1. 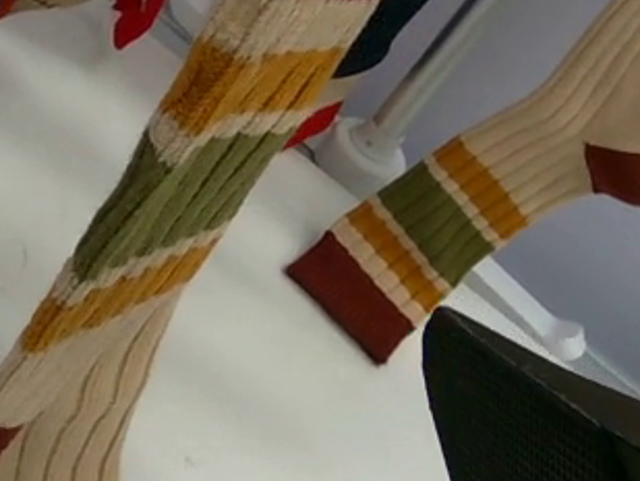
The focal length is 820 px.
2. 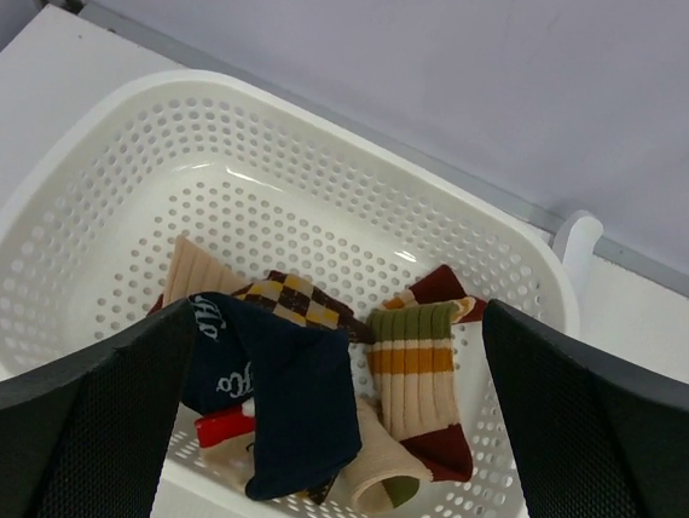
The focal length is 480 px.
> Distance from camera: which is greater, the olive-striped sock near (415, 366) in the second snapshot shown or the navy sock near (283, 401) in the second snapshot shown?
The olive-striped sock sits farther back.
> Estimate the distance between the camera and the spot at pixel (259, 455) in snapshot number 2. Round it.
0.24 m or so.
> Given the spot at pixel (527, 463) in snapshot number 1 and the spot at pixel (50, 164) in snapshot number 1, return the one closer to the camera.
That would be the spot at pixel (527, 463) in snapshot number 1.
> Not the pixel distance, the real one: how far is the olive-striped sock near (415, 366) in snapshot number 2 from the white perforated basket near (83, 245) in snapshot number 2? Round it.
Around 0.25 m, point to point.
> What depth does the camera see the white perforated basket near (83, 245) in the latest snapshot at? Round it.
The camera is 0.33 m from the white perforated basket near (83, 245) in the latest snapshot.
